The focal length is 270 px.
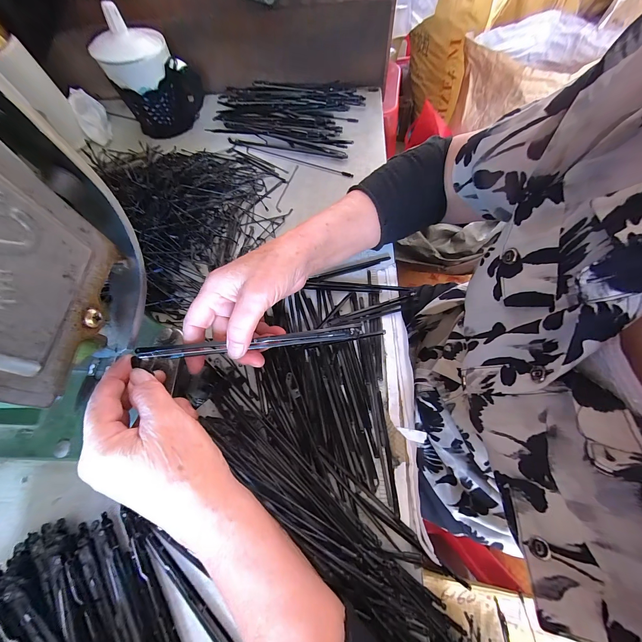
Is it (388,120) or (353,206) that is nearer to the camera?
(353,206)

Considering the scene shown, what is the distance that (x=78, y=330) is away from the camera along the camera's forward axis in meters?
0.133

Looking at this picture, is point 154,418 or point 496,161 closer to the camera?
point 154,418

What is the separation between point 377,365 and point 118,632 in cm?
27.4

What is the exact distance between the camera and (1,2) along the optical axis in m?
0.332

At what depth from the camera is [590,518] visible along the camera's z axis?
0.156 meters

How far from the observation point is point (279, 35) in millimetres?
398

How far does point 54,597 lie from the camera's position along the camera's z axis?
189 mm

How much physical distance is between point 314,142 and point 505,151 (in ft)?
0.859

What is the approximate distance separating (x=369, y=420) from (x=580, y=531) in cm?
14.4

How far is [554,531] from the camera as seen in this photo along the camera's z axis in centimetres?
17.5

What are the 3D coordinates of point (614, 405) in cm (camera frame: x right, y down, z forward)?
(16.6, 4.8, 15.4)

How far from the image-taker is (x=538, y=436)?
0.187m

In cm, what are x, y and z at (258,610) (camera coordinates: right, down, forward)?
(-3.2, 15.1, 14.2)

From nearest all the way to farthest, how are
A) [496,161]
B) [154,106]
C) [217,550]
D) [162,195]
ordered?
[217,550]
[496,161]
[162,195]
[154,106]

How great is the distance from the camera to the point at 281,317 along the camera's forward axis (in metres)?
0.288

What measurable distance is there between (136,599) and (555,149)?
43.9cm

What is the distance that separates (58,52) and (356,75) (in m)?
0.457

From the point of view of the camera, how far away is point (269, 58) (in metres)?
0.420

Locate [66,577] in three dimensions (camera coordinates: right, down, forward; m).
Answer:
(-0.183, 0.185, 0.196)

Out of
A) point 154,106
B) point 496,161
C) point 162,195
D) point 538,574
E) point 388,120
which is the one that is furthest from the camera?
point 388,120

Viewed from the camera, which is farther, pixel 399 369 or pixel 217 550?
pixel 399 369

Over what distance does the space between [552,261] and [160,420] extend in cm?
28.5
